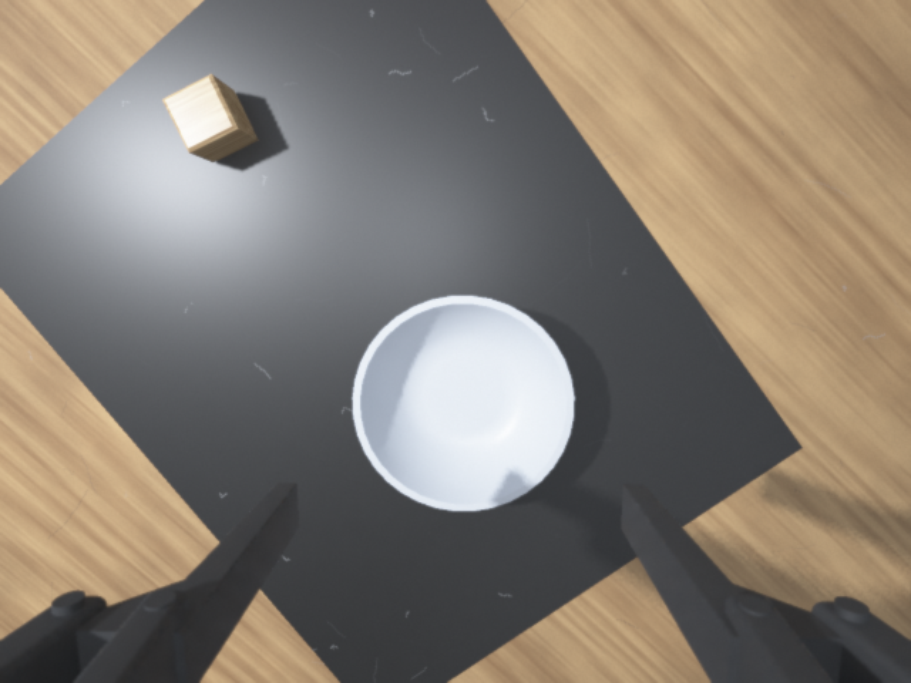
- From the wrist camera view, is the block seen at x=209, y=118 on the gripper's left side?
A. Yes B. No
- A
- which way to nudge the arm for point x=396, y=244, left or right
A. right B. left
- B
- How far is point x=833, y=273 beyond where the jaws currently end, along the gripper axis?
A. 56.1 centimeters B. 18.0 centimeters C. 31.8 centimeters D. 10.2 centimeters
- D
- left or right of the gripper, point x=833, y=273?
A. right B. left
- A
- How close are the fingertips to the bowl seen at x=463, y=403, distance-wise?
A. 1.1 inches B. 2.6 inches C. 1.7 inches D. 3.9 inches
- D
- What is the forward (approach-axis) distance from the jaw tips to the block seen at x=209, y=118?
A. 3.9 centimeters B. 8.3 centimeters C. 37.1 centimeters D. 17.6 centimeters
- B
